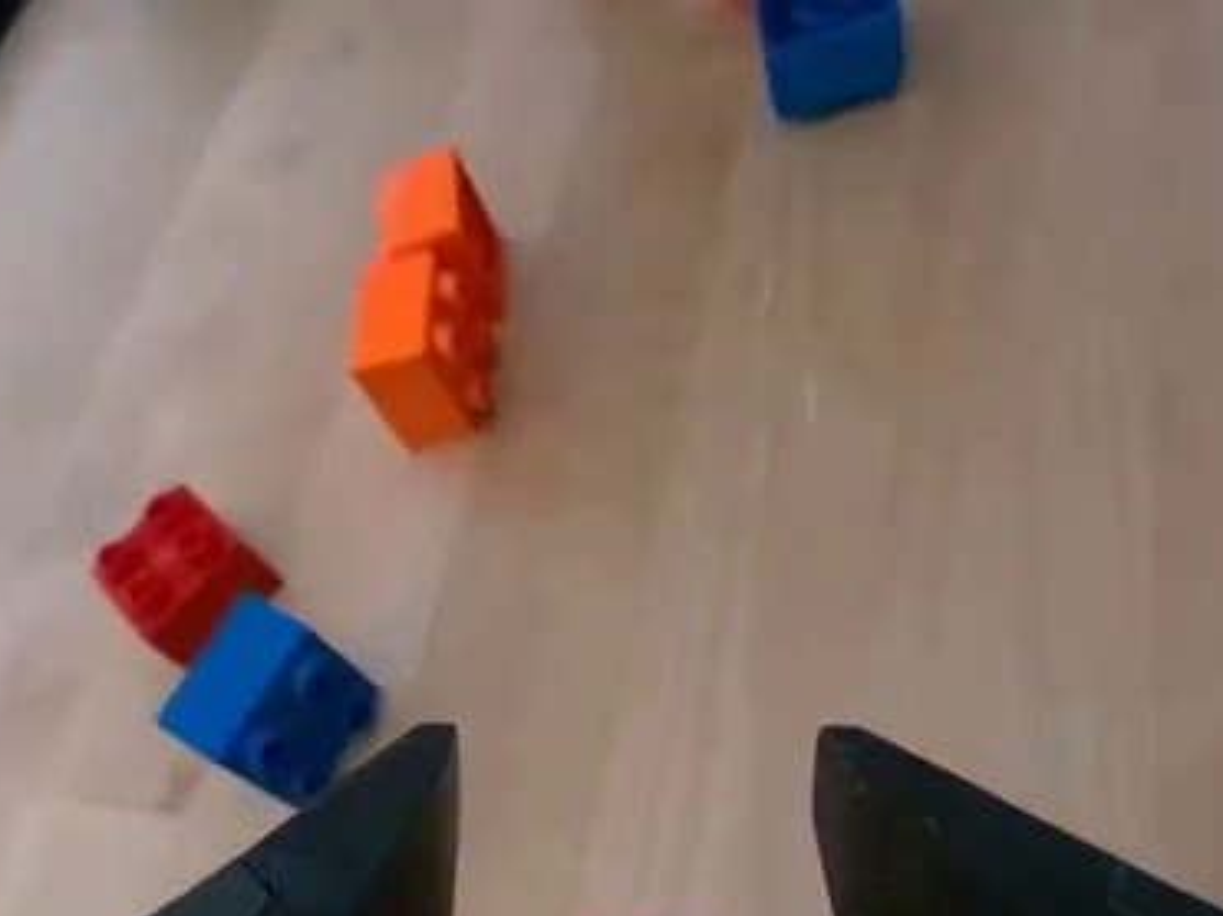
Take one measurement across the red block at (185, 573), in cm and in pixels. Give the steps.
Actual size ≈ 3.2 cm
Opposite edges: (131, 628), (231, 528)
Size in pixels = √((231 - 131)² + (628 - 528)²) = 141 px
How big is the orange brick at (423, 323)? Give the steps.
Actual size ≈ 4.6 cm
Opposite edges: (423, 252), (423, 449)
Size in pixels = 449 - 252 = 197 px
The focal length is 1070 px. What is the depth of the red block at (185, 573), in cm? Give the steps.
Depth = focal length × actual size / size in pixels = 1070 × 3.2 / 141 = 24.3 cm
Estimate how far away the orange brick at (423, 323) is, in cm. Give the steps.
Depth = focal length × actual size / size in pixels = 1070 × 4.6 / 197 = 25.0 cm
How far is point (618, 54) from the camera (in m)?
0.31
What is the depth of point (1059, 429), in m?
0.20
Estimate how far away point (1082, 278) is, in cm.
21.9
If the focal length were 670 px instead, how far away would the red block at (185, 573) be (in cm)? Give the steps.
Depth = focal length × actual size / size in pixels = 670 × 3.2 / 141 = 15.2 cm
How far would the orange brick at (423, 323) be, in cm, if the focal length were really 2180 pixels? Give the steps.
Depth = focal length × actual size / size in pixels = 2180 × 4.6 / 197 = 50.9 cm
